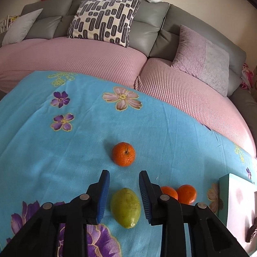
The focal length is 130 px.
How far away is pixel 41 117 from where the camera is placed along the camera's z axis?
0.188m

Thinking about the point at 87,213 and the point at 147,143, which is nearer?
the point at 87,213

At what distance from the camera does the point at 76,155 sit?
17.1 cm

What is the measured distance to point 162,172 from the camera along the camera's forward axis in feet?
0.640

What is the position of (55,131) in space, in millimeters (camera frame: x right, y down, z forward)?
(-121, 2, 183)

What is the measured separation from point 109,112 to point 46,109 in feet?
0.411

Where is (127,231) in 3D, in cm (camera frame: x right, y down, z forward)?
(0.0, 13.3, 12.2)

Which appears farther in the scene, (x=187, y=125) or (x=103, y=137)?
(x=187, y=125)

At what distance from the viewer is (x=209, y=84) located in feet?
1.914

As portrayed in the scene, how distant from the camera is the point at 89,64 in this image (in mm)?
376

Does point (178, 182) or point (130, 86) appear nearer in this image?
point (178, 182)

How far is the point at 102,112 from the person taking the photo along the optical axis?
0.238 meters

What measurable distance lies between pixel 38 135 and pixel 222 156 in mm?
428

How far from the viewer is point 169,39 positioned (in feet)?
2.144

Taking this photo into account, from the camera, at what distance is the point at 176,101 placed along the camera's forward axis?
380 millimetres

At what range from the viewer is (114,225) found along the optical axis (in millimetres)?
123

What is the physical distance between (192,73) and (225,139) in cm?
42.3

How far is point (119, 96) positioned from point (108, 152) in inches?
5.56

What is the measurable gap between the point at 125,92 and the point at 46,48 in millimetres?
506

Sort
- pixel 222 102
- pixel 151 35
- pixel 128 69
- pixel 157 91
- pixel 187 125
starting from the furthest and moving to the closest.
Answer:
1. pixel 151 35
2. pixel 222 102
3. pixel 128 69
4. pixel 157 91
5. pixel 187 125

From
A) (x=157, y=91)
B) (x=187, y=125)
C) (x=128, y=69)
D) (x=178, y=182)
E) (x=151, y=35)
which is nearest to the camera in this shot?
(x=178, y=182)

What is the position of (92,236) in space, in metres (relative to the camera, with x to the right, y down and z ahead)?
(-0.043, 0.131, 0.105)

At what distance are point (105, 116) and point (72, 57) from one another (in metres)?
0.328
